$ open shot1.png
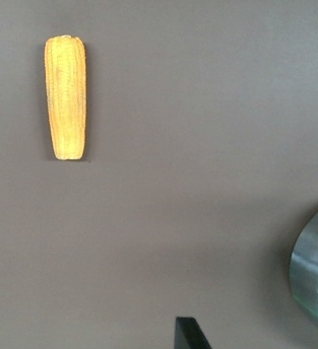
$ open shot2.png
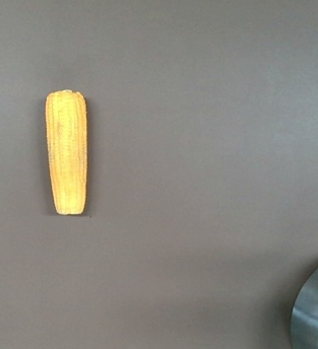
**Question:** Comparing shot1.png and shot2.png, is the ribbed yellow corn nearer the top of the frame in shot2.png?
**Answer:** No.

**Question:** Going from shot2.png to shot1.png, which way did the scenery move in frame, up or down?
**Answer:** Up.

